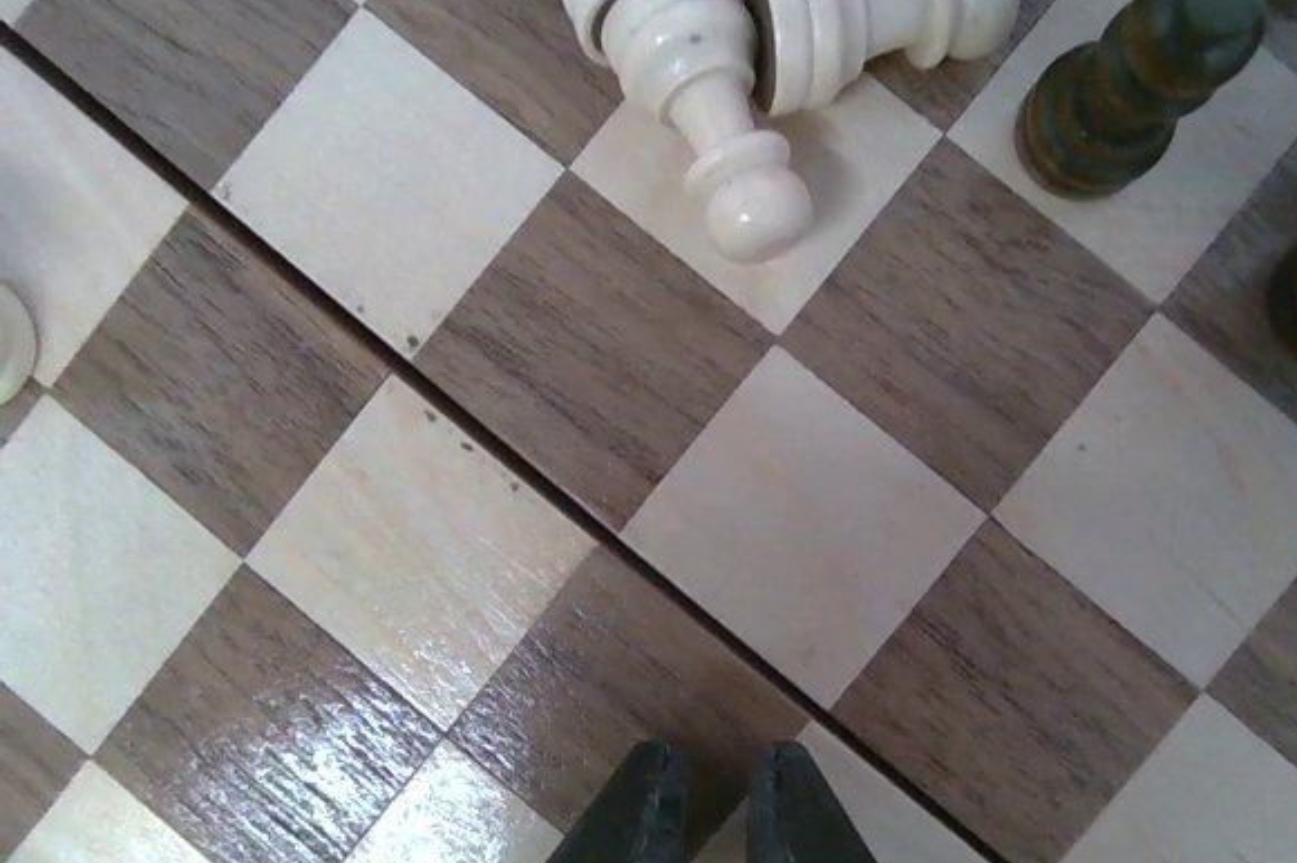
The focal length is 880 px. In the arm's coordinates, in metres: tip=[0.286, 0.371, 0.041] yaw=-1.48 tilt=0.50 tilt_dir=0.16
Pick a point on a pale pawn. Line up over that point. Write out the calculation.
Pale pawn: pixel (658, 14)
Going straight down, the gripper lands at: (729, 773)
Offset right in the picture: about -0.005 m
Offset up in the picture: about 0.078 m
Picture right, in the arm's axes = (cos(yaw), sin(yaw)) = (cos(-1.48), sin(-1.48)) = (0.091, -0.996)
Picture up, in the arm's axes = (-sin(yaw), cos(yaw)) = (0.996, 0.091)
Move = offset right * picture right + offset up * picture up = -0.005 * (0.091, -0.996) + 0.078 * (0.996, 0.091) = (0.077, 0.012) m
Target = tip + move = (0.286, 0.371) + (0.077, 0.012) = (0.363, 0.383) m
Length of the move = sqrt(0.077^2 + 0.012^2) = 0.078 m
Lined up before moving (within 0.02 m)? 0.078 >= 0.02, so no
